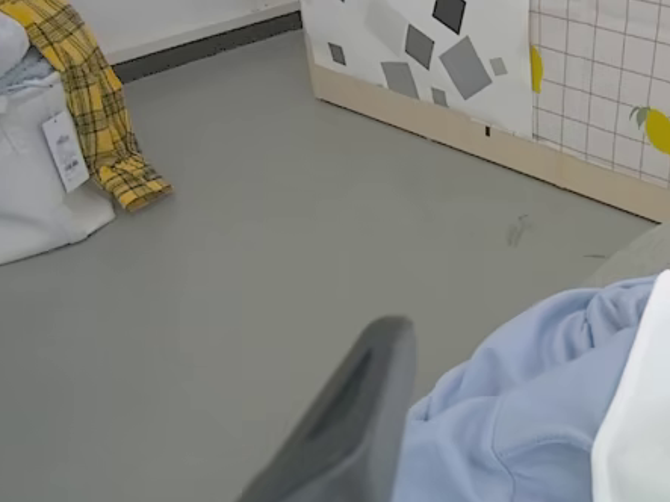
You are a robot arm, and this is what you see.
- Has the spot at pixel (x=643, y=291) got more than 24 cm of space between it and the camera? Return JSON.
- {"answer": true}
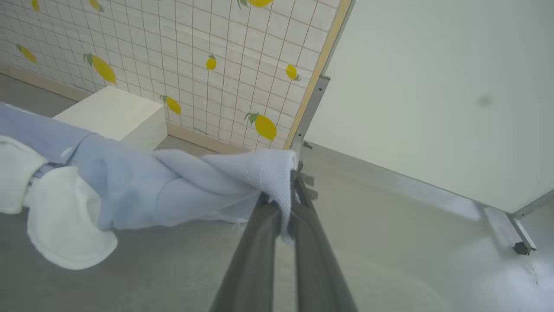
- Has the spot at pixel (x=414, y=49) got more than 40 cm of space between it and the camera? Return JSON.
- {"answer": true}
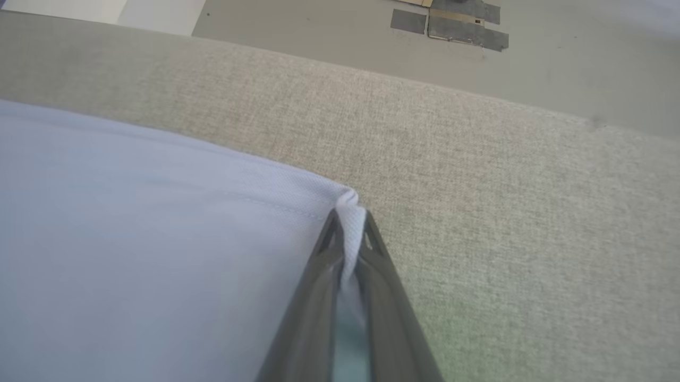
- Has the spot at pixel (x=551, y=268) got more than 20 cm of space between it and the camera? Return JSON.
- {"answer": false}
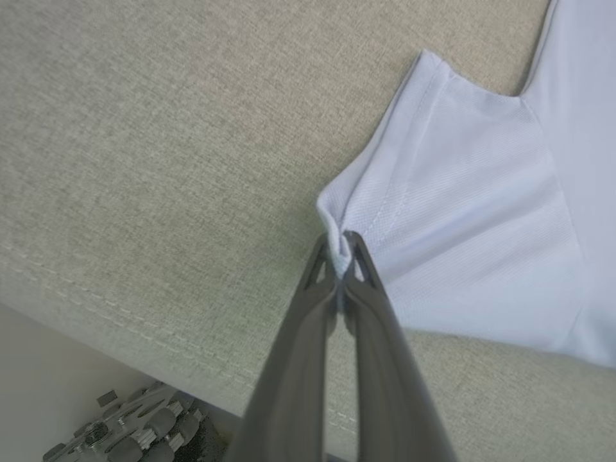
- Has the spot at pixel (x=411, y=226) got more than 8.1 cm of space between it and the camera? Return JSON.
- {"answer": true}
